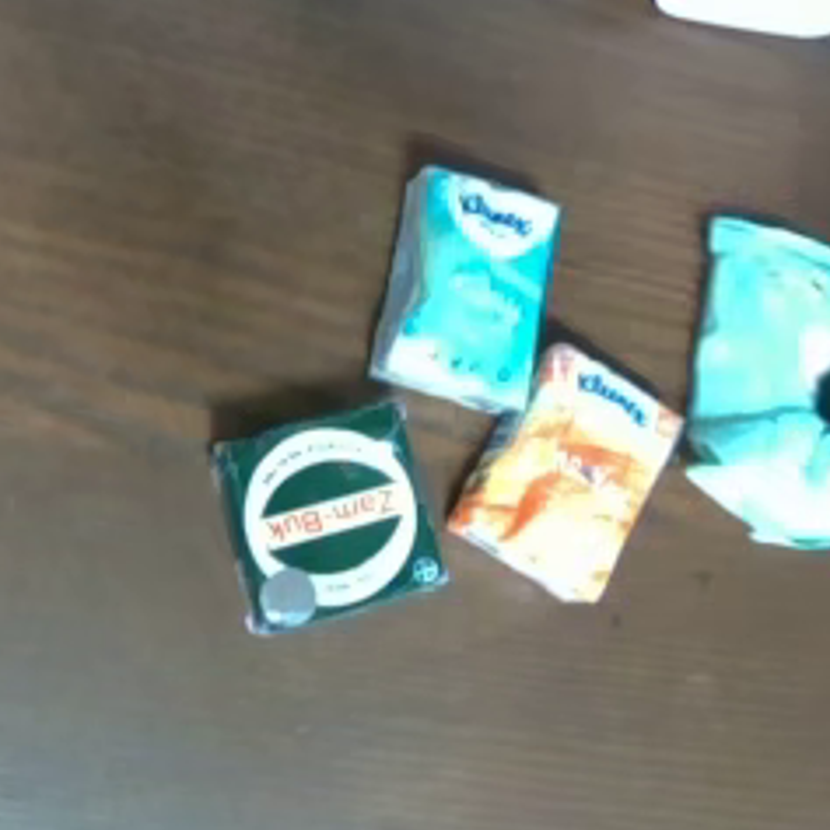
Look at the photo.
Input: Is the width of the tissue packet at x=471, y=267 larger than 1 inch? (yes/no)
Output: yes
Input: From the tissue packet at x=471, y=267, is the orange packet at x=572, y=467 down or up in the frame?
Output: down
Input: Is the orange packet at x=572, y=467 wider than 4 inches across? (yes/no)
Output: no
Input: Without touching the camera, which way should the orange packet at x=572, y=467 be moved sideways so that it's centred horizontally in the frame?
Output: left
